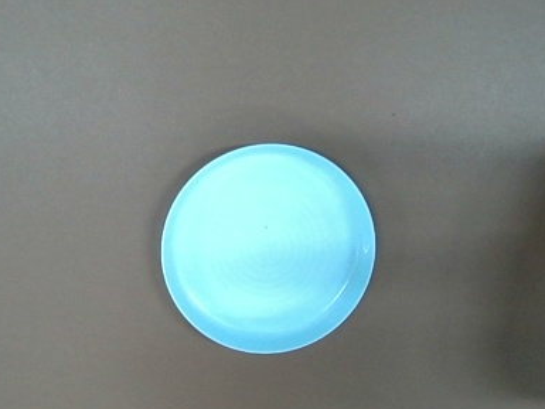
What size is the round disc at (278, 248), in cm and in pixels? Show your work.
Actual span ≈ 18.7 cm
Edge pixels: (160, 248), (375, 248)
Span in the image = 375 - 160 = 215 px
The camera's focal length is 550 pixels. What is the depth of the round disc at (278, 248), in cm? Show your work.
Distance = focal length × actual span / span in the image = 550 × 18.7 / 215 = 47.8 cm
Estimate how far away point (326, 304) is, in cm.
50.1
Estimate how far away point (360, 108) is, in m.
0.46
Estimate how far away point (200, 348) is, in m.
0.51
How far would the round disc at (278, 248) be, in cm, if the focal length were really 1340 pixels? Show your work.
Distance = focal length × actual span / span in the image = 1340 × 18.7 / 215 = 116.5 cm
